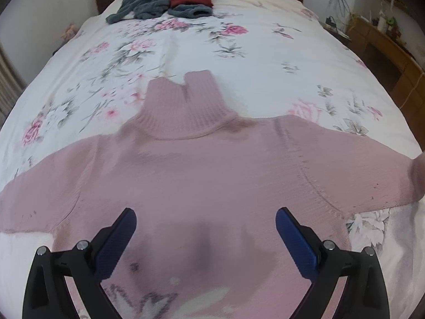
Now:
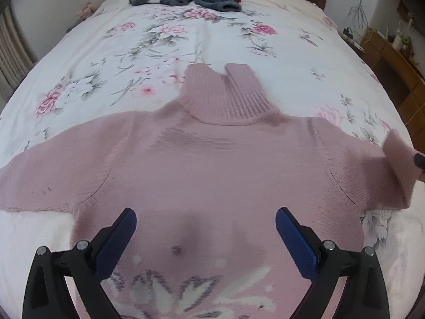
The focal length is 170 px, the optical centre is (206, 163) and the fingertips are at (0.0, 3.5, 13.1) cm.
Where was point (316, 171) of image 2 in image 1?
[287, 176]
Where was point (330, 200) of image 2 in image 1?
[306, 209]
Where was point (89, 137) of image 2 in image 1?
[63, 164]
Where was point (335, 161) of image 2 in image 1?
[311, 163]
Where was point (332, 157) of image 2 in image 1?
[307, 158]
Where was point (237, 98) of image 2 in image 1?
[193, 109]
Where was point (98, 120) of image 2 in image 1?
[70, 147]
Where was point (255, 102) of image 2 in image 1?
[212, 110]
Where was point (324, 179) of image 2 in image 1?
[298, 185]
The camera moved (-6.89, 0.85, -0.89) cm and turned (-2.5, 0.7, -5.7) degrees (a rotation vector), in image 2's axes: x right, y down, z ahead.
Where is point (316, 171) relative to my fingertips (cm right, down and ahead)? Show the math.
Same point in image 1: (287, 176)
Lens distortion: too large to triangulate
Estimated depth: about 22.6 cm
Right of the camera: about 17.2 cm
Down from the camera: about 1.2 cm
From the fingertips = (right, down, depth) - fingertips = (17.2, 1.2, 22.6) - (0.0, 3.5, 13.1) = (17.2, -2.3, 9.5) cm
Between the fingers? no
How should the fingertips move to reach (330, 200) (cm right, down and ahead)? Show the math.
Same point in image 1: (306, 209)
Lens distortion: too large to triangulate
Estimated depth: about 20.3 cm
Right of the camera: about 18.9 cm
Down from the camera: about 5.6 cm
From the fingertips = (right, down, depth) - fingertips = (18.9, 5.6, 20.3) - (0.0, 3.5, 13.1) = (18.9, 2.1, 7.2) cm
Between the fingers? no
